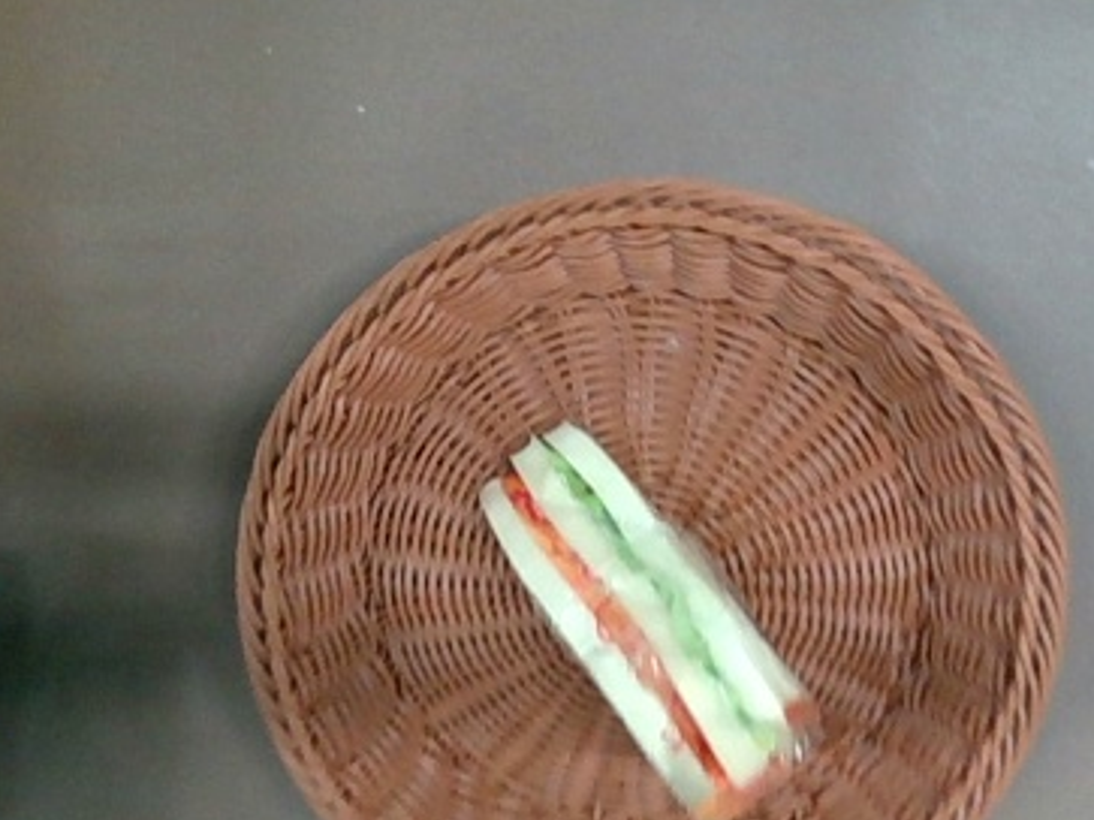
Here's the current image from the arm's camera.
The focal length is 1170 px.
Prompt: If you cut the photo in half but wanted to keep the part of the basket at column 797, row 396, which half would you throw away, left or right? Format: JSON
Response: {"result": "left"}

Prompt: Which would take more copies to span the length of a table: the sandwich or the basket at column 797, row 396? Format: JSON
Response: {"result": "the sandwich"}

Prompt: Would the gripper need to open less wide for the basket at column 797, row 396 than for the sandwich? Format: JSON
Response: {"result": "no"}

